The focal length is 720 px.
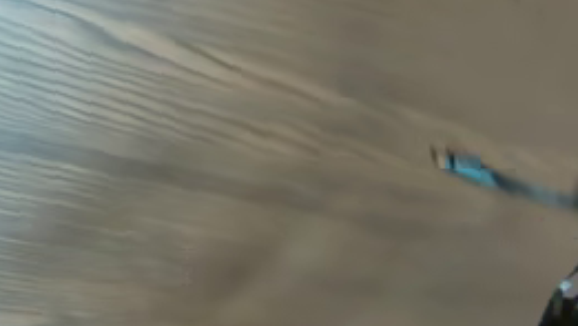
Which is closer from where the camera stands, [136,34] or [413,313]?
[136,34]

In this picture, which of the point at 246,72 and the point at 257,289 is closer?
the point at 246,72

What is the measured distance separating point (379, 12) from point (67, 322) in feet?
0.944

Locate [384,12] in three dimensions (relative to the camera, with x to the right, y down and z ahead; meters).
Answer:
(0.065, -0.106, 0.506)

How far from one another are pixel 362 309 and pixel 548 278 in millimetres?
219

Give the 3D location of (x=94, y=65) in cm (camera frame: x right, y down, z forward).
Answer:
(-10.6, -5.2, 37.7)

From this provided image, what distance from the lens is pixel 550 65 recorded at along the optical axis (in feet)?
2.085

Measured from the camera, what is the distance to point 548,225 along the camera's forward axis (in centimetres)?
65.9

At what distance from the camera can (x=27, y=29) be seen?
0.352 metres

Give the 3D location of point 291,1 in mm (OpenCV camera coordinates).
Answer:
(0, -103, 454)

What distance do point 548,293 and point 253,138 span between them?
1.151ft

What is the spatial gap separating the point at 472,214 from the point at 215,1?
287 millimetres

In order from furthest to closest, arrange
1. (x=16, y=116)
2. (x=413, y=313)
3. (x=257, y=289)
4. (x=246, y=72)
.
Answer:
1. (x=413, y=313)
2. (x=257, y=289)
3. (x=246, y=72)
4. (x=16, y=116)

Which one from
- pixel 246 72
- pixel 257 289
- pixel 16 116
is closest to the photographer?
pixel 16 116

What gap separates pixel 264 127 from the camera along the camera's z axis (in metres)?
0.455

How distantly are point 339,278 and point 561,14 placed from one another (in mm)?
311

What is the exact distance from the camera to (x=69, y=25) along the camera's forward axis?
36.5 centimetres

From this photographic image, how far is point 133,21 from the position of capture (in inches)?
15.27

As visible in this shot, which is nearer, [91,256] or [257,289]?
[91,256]

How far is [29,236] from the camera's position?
0.370m

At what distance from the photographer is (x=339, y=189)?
50.2 cm

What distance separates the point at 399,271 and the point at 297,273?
9.6cm

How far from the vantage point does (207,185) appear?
0.435 meters
